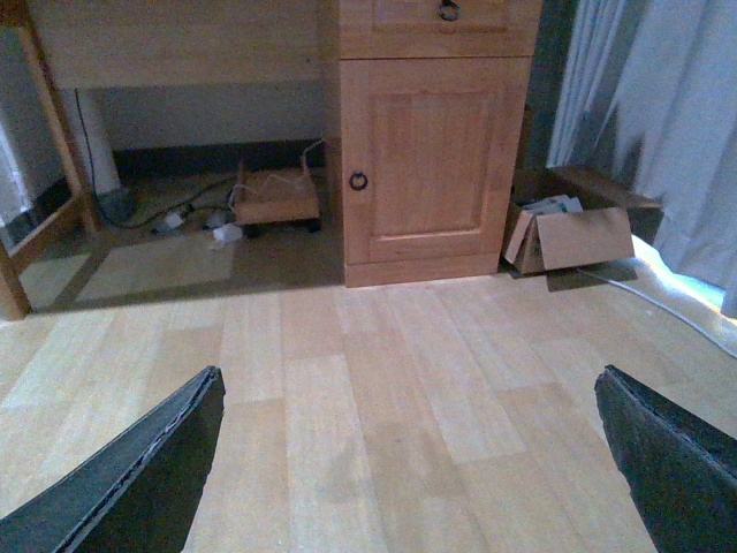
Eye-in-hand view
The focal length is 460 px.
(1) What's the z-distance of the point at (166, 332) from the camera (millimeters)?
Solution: about 1011 mm
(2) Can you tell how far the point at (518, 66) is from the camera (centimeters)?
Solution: about 97.9 cm
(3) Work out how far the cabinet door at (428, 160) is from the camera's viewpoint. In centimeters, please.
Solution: about 103.5 cm
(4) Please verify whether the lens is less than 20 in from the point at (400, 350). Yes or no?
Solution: no
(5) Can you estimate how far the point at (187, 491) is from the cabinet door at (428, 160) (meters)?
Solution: about 1.015 m
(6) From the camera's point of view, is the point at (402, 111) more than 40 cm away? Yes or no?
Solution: yes
